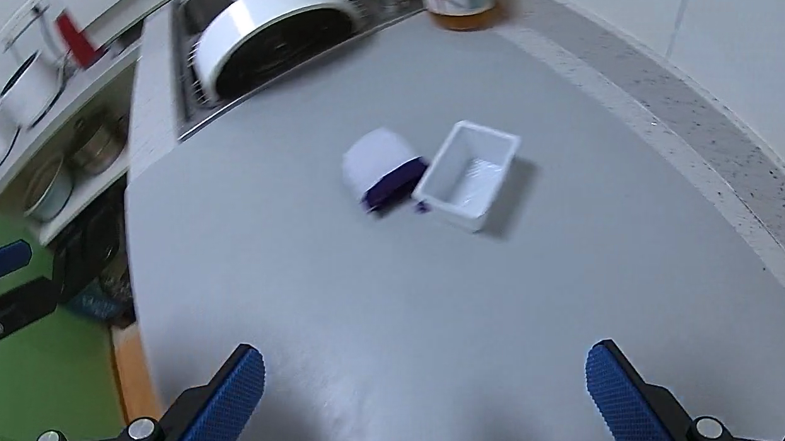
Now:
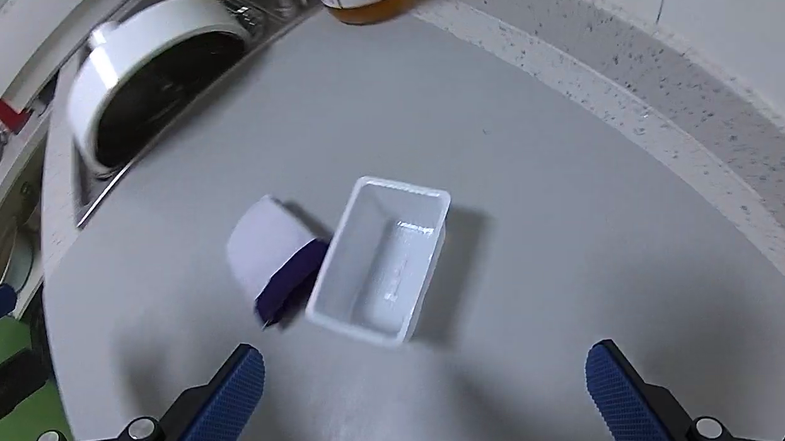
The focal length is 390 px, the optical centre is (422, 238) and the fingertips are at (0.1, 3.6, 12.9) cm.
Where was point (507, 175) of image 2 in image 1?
[553, 145]
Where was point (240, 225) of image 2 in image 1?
[360, 142]
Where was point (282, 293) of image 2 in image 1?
[387, 190]
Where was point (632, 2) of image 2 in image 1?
[651, 40]
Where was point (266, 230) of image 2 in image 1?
[381, 147]
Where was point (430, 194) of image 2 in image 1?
[507, 137]
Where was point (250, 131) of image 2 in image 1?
[360, 89]
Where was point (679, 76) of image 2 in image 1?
[678, 96]
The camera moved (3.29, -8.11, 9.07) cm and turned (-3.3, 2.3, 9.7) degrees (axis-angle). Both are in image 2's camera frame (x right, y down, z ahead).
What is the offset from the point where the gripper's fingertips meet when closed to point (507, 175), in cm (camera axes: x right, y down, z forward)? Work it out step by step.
Match in image 1: (553, 145)
Lens distortion: too large to triangulate
Depth by eye: about 23.6 cm
Right of the camera = (x - centre x) * depth / focal length = (507 - 422) * 23.6 / 390 = 5.1 cm
Down from the camera = (y - centre y) * depth / focal length = (175 - 238) * 23.6 / 390 = -3.8 cm
From the fingertips = (right, down, depth) - fingertips = (5.1, -3.8, 23.6) - (0.1, 3.6, 12.9) = (5.0, -7.4, 10.7) cm
Is that point where the fingertips would close? no
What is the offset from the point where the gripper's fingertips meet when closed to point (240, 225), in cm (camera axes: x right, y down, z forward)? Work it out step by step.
Match in image 1: (360, 142)
Lens distortion: small
Without the rotation = (360, 142) rotated by (3.3, -2.3, -9.7) degrees = (325, 131)
Disparity in y = 131 - 225 = -94 px
Pixels from centre = 131 - 238 = -107 px
Depth = (focal length * move down - pixels from centre * move ahead) / disparity = (390 * (-8.11) - (-107) * 9.07) / (-94) = (-3162.9 - (-970.49)) / (-94) = -2192.41 / (-94) = 23.3 cm
Right of the camera: about -11.8 cm
Down from the camera: about -0.9 cm
From the fingertips = (right, down, depth) - fingertips = (-11.8, -0.9, 23.3) - (0.1, 3.6, 12.9) = (-11.9, -4.5, 10.4) cm
Is that point where the fingertips would close? no
